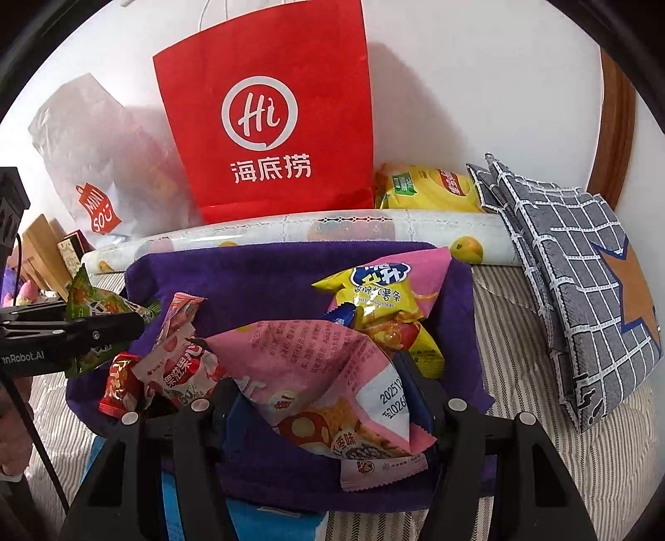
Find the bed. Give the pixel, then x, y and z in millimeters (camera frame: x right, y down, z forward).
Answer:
(511, 333), at (166, 40, 186)

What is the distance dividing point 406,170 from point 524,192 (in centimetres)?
16.0

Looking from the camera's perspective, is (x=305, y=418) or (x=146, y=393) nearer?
(x=305, y=418)

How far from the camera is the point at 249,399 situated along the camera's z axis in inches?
3.12

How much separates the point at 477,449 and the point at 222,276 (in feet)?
0.851

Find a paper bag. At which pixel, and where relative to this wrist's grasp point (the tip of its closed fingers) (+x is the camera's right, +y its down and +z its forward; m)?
[266,125], offset (-0.063, -0.200, 0.083)

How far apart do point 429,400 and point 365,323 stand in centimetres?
7.9

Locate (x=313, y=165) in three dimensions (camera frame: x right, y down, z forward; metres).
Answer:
(-0.015, -0.127, 0.240)

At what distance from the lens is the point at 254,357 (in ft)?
0.260

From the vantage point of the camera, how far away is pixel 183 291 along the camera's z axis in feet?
0.824

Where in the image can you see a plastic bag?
(95, 158)

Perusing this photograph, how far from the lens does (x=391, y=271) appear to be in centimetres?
15.5

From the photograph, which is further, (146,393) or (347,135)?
(347,135)

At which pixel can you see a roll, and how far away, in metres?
(316, 233), 0.238 metres

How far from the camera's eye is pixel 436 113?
27.0 centimetres

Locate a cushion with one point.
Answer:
(573, 270)

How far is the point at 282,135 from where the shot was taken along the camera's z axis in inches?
8.66

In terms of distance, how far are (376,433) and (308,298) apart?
0.163m

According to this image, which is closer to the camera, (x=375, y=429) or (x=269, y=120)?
(x=375, y=429)

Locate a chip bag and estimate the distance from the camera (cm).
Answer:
[428,187], 27.9 cm

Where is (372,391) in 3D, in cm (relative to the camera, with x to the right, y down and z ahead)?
(1.4, 3.2, 7.6)

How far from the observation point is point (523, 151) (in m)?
0.272

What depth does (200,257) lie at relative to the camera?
0.823ft
